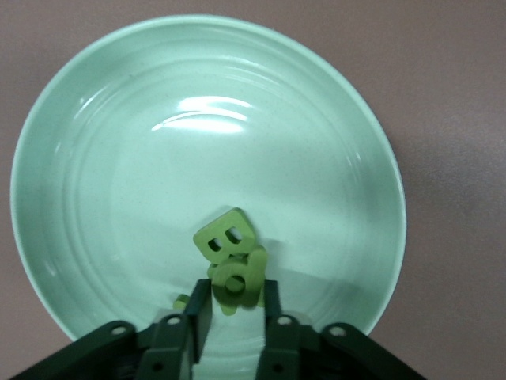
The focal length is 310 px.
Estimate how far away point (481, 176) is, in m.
0.16
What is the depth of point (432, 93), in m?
0.15
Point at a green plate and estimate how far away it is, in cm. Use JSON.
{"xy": [95, 157], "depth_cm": 16.8}
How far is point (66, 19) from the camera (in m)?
0.16
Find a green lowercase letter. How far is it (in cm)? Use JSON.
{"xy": [242, 281], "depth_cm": 14.7}
